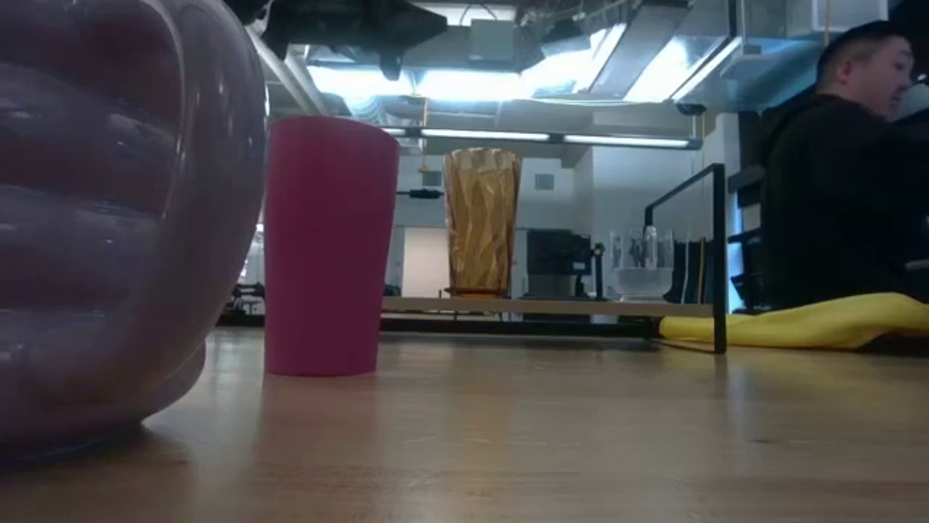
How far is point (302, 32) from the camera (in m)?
0.565
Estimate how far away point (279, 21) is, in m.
0.561
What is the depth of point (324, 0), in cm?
54.9
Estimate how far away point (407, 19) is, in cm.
54.6
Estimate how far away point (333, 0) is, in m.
0.548
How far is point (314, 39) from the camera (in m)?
0.573
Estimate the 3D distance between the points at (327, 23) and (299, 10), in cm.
3.6
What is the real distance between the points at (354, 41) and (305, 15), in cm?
6.1
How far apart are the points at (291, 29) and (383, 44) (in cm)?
11.0
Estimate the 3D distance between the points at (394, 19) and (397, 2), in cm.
2.3
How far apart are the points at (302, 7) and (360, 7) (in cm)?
9.6
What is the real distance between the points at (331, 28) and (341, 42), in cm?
2.1
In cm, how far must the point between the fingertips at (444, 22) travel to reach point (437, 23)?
1.3
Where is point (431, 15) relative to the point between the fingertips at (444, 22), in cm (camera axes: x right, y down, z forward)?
-1.5, -0.5, -0.7
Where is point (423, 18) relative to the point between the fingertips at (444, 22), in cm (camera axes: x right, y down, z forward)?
-2.5, 0.0, -1.0
